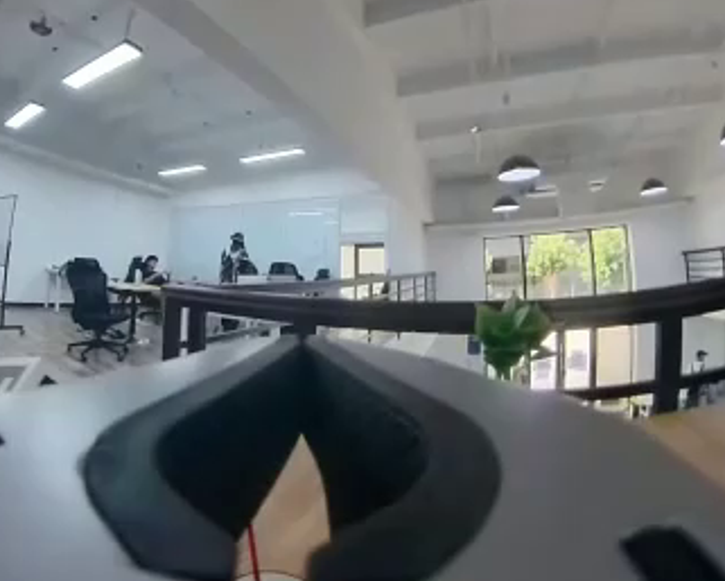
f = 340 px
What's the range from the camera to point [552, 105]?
4.624 m

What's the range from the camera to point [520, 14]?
2.784 m

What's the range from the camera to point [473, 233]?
6.770 m

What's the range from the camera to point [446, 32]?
3.130 m

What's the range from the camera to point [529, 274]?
6.663 m

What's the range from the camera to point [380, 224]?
5.905 m

